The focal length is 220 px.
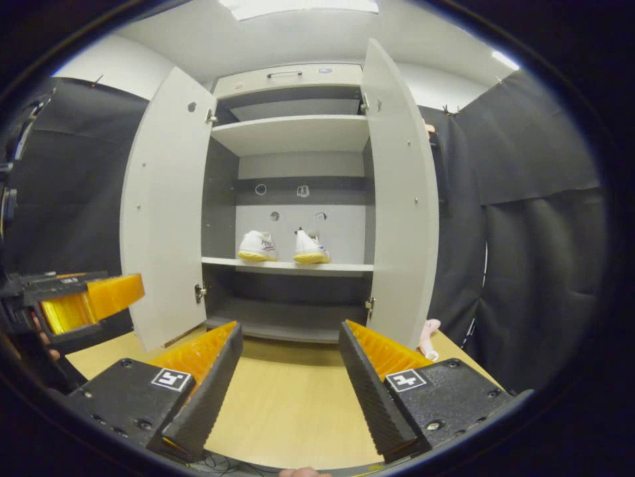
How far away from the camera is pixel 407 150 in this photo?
28.3 centimetres

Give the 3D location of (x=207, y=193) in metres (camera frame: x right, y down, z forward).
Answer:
(-0.323, -0.155, 0.558)

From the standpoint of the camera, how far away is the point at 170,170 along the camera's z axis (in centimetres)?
36.6

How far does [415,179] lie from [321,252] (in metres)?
0.279

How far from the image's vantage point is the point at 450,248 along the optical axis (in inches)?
39.27

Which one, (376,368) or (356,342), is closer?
(376,368)

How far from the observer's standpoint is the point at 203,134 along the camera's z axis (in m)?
0.473

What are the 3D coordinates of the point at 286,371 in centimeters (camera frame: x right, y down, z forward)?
(-6.9, 39.3, 44.9)

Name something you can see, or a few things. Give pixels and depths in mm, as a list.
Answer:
- shoes (309,248): 468 mm

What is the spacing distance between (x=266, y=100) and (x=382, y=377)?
2.700 feet

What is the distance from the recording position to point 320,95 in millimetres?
570

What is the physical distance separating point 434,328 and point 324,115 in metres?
0.948

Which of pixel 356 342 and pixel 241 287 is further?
pixel 241 287

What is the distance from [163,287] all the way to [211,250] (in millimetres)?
258

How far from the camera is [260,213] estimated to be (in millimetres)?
791

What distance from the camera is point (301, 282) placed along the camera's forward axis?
736mm

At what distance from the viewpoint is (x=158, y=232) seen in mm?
345

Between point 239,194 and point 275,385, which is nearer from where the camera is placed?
point 275,385
